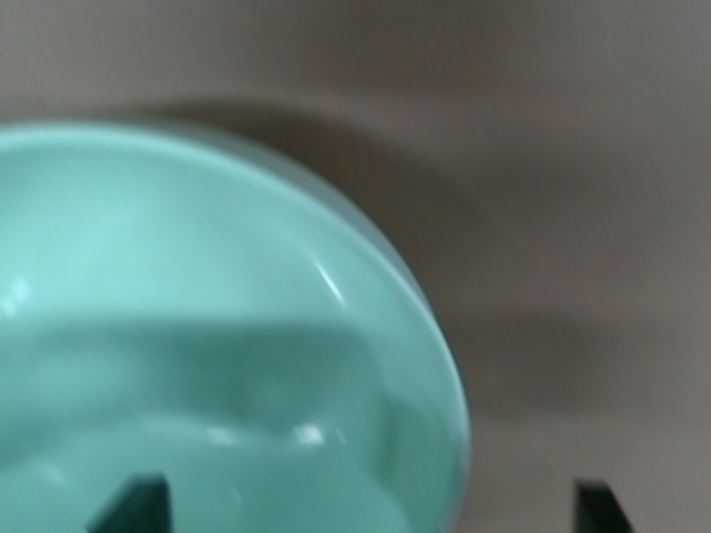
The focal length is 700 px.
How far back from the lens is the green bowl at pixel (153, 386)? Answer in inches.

7.7

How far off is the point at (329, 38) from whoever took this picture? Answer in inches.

6.3

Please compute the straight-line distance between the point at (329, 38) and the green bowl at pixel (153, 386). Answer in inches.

4.1

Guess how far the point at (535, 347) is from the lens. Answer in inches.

7.6

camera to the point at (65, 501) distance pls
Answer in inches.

7.3

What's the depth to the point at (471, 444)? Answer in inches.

8.2

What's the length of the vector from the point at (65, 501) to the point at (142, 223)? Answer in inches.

3.0

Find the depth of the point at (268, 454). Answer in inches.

7.7

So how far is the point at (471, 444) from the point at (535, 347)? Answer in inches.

1.5

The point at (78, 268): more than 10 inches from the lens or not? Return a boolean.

false

